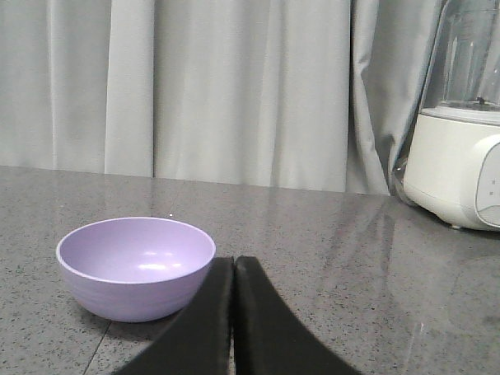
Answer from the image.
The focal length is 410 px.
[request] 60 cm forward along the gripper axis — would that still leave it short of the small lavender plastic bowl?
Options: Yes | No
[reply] No
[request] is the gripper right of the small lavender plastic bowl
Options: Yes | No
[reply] Yes
